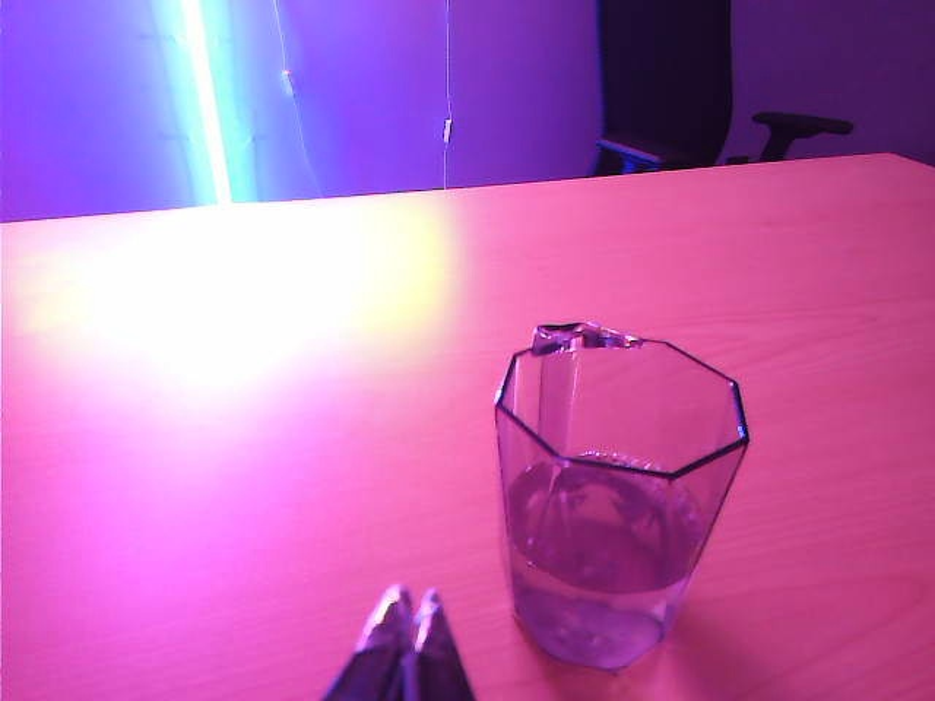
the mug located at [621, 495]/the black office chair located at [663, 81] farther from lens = black office chair
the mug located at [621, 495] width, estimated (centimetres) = 7.2
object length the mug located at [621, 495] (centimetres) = 12.2
